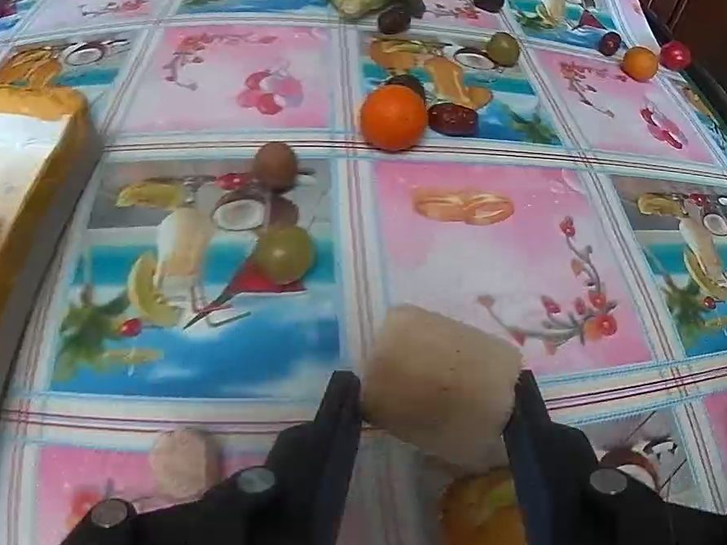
Suppose this picture is shown in a mirrored, selfie-style preview. Does the green grape at [287, 251] appear on the right or left side of the red tomato at [675, 55]?
right

Suppose the robot is aiming for the red tomato at [675, 55] but is positioned above the pale beige cylindrical fruit chunk by mistake. To fix this, should it move left or right?
right

To bring the green fruit at [504, 45] into the middle of the view after focusing on the green grape at [287, 251], should I tell the operator to pan left or right?
right

To keep a tool well away from the brown fruit at [277, 164], on which side of the red date should it wait, left or right in the image?
right

If the camera fired its flash, would the brown fruit at [277, 164] catch less of that light than the green fruit at [504, 45]?
no

To crop this photo so the pale beige cylindrical fruit chunk stays in but the brown fruit at [277, 164] is cut off, which side should I trim from, right or left?
left

